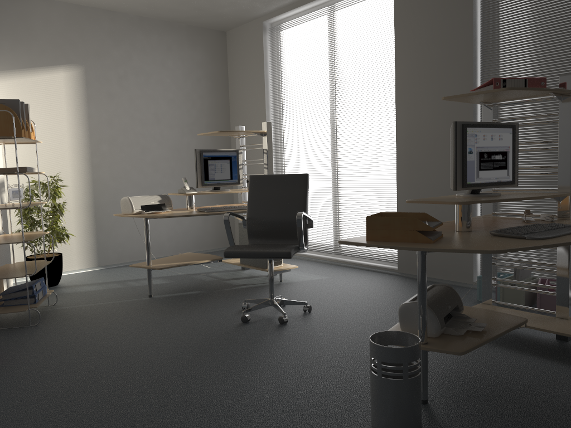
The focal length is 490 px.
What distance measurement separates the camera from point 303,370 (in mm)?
2663

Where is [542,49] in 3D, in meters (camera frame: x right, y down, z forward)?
(1.97, -1.26, 3.78)

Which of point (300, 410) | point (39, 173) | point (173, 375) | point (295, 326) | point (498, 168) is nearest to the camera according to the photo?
point (300, 410)

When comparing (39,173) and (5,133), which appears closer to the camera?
(5,133)

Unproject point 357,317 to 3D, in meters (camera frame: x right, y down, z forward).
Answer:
(0.52, 0.75, 3.57)

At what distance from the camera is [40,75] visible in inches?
208

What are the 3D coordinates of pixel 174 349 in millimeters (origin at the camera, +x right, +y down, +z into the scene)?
(-687, 835, 3052)

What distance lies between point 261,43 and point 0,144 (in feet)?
11.1

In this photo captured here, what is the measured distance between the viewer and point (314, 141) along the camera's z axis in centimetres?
591

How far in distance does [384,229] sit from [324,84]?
3.76 m

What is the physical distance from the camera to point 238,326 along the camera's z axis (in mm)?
3447

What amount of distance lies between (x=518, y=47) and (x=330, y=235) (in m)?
2.81

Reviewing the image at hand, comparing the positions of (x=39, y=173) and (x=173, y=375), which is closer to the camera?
(x=173, y=375)

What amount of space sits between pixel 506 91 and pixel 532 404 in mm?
1582

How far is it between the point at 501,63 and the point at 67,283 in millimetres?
4548

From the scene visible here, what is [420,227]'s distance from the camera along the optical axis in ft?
7.23

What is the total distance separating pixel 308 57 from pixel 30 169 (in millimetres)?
3257

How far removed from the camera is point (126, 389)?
250cm

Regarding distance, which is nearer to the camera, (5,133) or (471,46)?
(5,133)

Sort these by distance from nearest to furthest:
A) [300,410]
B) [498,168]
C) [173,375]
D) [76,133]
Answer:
[300,410] < [173,375] < [498,168] < [76,133]

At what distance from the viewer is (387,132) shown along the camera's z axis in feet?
16.7

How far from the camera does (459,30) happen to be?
4205 mm

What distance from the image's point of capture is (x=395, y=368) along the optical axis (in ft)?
6.40
